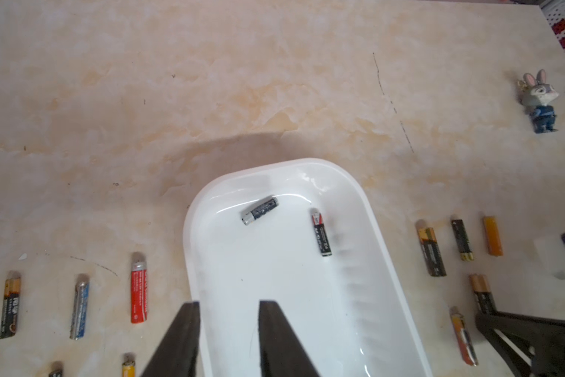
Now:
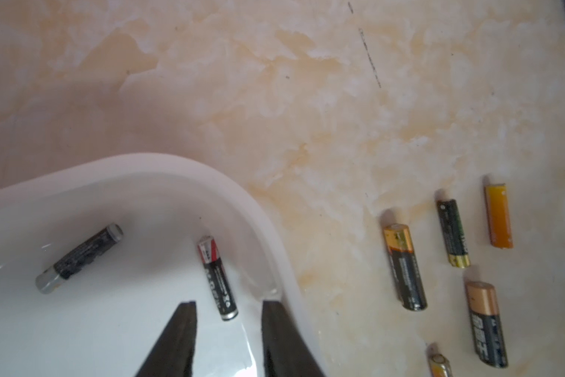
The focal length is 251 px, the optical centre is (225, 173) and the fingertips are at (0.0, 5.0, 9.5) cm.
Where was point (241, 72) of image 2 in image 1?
[338, 136]
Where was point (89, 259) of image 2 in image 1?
[265, 212]
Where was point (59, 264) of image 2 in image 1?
[253, 211]
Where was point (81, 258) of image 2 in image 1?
[263, 210]
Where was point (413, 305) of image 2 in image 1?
[437, 273]
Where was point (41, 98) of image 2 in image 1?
[247, 136]
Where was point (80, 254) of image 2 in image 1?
[262, 208]
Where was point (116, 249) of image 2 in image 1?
[275, 209]
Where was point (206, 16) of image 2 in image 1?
[321, 108]
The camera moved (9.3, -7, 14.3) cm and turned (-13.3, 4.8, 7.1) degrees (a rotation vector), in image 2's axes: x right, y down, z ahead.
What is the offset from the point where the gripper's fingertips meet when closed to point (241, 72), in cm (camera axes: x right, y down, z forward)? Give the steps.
In image 1: (338, 136)
Lens distortion: small
With the camera's turn undone = (338, 136) rotated by (13.3, -4.8, -7.1) degrees = (311, 62)
Disparity in x = 311 − 241 = 70 px
Pixels from centre = 311 − 225 = 86 px
Depth = (focal length × move right − pixels from centre × move ahead) / disparity = (251 × 9.3 − 86 × 14.3) / 70 = (2334.3 − 1229.8) / 70 = 1104.5 / 70 = 15.8 cm
Right of the camera ≈ 1.0 cm
Down from the camera ≈ -5.9 cm
Offset = (right, down, depth) − fingertips = (1.0, -5.9, 15.8) − (0.0, 5.0, 9.5) = (1.0, -10.9, 6.3) cm
Between the fingers? no
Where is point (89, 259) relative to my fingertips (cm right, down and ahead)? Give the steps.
In image 1: (265, 212)
Lens distortion: small
With the camera's turn undone = (265, 212) rotated by (13.3, -4.8, -7.1) degrees = (244, 150)
Disparity in x = 244 − 89 = 155 px
Pixels from centre = 244 − 225 = 19 px
Depth = (focal length × move right − pixels from centre × move ahead) / disparity = (251 × 9.3 − 19 × 14.3) / 155 = (2334.3 − 271.7) / 155 = 2062.6 / 155 = 13.3 cm
Right of the camera ≈ -7.2 cm
Down from the camera ≈ 4.3 cm
Offset = (right, down, depth) − fingertips = (-7.2, 4.3, 13.3) − (0.0, 5.0, 9.5) = (-7.2, -0.7, 3.8) cm
Between the fingers? no
